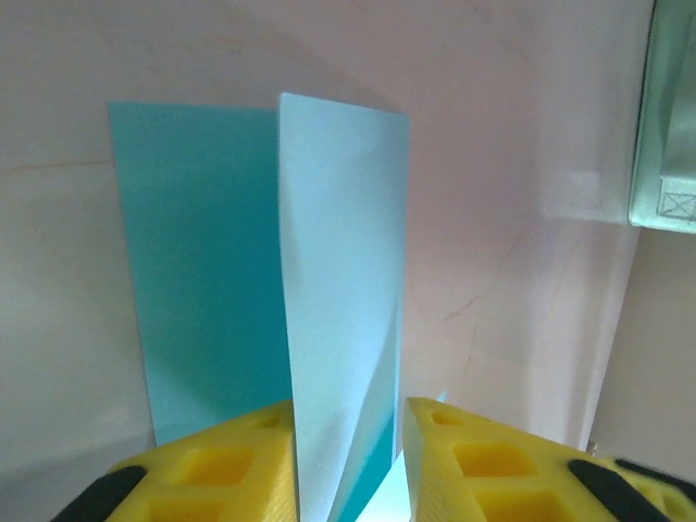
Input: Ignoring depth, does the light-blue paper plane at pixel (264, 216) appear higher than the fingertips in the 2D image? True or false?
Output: True
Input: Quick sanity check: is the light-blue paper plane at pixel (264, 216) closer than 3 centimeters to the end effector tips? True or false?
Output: False
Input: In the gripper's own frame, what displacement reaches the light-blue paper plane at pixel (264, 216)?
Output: 2.4 centimeters to the left, then 3.3 centimeters up, then 3.8 centimeters forward
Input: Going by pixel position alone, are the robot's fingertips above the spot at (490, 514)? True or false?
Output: True
